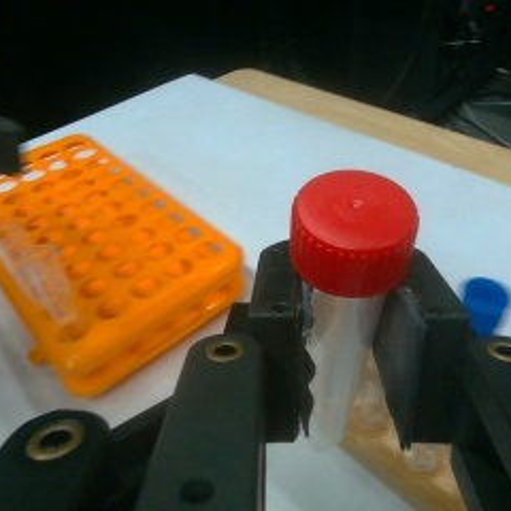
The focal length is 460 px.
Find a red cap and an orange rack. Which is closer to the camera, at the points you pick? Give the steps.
Red cap: pixel (354, 226), depth ≈ 7.4 cm
Orange rack: pixel (107, 279), depth ≈ 27.6 cm
Comparison: 7.4 < 27.6
Closer: red cap
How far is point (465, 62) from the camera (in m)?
1.786
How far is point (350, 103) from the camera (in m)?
0.592
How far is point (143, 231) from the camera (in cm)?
31.1
